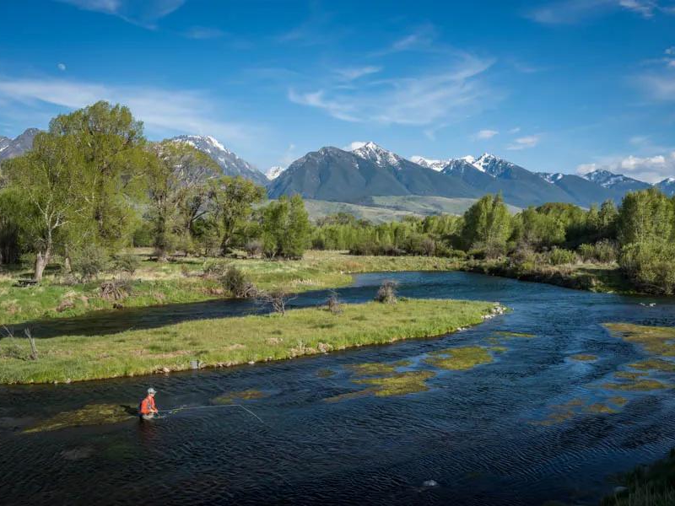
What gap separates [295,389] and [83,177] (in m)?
51.3

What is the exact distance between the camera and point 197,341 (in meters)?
38.6

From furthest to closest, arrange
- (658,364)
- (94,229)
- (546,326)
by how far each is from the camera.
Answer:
(94,229)
(546,326)
(658,364)

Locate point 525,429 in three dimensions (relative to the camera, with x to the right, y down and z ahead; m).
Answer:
(9.22, 8.70, 23.95)

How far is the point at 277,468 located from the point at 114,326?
1299 inches

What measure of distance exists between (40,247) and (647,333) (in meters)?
70.9

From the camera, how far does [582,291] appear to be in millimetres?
79954

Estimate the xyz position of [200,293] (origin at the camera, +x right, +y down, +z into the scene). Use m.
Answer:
(-19.55, 5.72, 68.25)

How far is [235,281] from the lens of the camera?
69.7 metres

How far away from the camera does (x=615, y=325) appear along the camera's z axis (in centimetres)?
4999

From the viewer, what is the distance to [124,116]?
72.4m

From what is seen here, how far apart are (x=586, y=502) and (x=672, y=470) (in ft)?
9.88

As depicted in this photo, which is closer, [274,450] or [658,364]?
[274,450]

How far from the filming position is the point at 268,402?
2712 centimetres

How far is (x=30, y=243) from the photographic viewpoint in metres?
67.9

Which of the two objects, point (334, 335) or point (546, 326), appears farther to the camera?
point (546, 326)

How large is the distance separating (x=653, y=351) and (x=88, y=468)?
40432mm

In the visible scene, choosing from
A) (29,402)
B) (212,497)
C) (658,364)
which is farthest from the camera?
(658,364)

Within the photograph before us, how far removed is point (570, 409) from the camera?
26.6 meters

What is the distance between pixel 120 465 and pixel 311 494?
8200 mm

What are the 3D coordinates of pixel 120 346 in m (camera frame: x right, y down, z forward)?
(-16.69, 7.16, 36.65)

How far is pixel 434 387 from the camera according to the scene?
98.8 feet

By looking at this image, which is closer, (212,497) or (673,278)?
(212,497)
